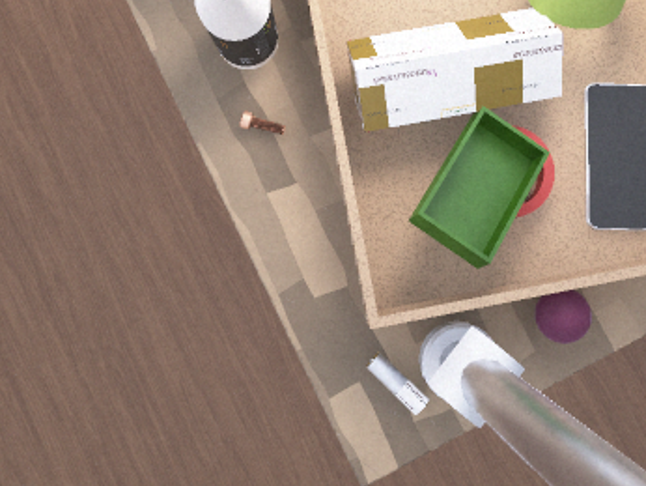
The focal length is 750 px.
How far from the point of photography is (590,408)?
1576mm

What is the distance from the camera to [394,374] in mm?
795

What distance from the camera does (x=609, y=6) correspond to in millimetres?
719

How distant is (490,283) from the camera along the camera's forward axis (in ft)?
2.659

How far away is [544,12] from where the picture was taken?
2.444ft

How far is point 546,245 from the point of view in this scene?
810mm

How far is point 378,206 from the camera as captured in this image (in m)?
0.813

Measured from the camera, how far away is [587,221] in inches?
31.65
